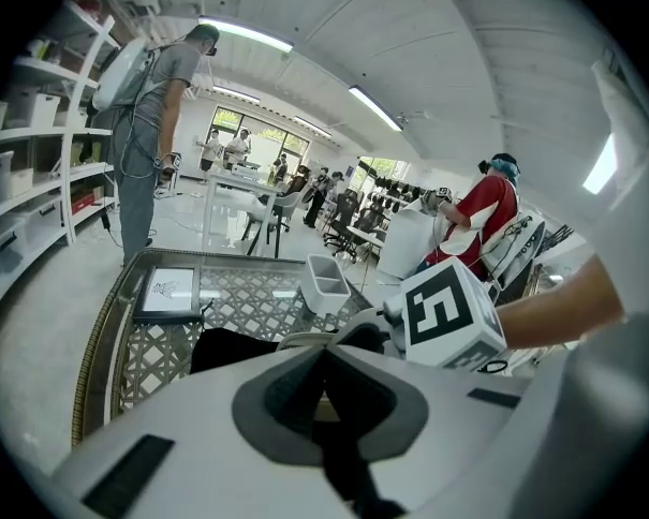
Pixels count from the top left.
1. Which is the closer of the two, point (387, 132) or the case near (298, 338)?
The case near (298, 338).
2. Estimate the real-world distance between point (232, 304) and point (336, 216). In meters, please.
2.99m.
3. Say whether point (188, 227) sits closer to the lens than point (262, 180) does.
No.
